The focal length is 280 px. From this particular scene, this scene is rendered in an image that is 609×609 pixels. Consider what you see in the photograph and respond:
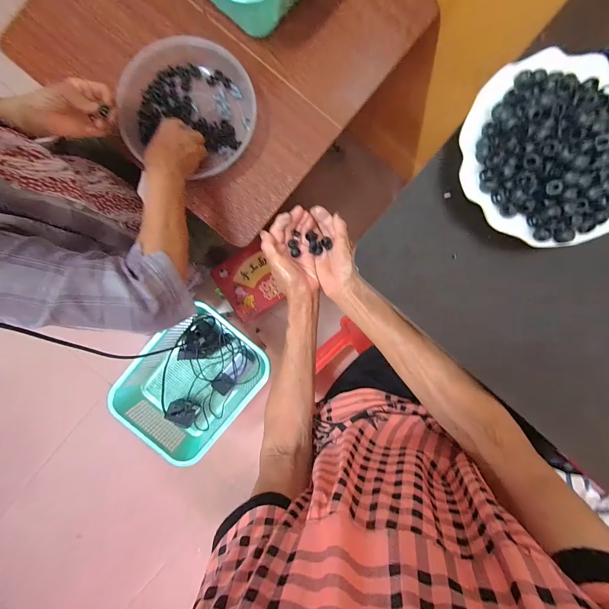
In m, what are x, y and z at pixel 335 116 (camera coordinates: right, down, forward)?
(0.056, -0.342, 0.513)

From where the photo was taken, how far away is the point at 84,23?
498mm

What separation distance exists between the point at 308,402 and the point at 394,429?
0.119m

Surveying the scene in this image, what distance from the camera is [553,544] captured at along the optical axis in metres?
0.199

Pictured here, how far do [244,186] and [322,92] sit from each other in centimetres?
22.2

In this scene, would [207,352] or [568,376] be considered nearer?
[568,376]

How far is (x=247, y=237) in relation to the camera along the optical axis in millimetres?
515

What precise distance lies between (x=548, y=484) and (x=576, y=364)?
152mm

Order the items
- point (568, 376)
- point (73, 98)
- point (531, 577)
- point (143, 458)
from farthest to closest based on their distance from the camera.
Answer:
point (143, 458) → point (73, 98) → point (568, 376) → point (531, 577)

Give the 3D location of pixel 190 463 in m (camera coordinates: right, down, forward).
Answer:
(-0.309, 0.433, 0.769)

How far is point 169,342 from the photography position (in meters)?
0.795

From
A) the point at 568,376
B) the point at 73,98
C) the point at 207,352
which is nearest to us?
the point at 568,376

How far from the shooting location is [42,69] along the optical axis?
49.9 cm

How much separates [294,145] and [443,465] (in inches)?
21.33

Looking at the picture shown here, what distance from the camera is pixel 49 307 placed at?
297 mm

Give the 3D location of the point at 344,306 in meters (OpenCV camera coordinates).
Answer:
(0.056, 0.003, 0.396)

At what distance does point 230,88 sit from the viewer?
50.4 cm

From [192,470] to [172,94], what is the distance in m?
1.996

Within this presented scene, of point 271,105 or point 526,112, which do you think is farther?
point 271,105

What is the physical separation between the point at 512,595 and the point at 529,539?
1.92 inches

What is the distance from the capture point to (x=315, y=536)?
0.230 m

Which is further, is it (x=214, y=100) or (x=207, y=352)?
(x=207, y=352)

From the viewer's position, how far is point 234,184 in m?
0.515
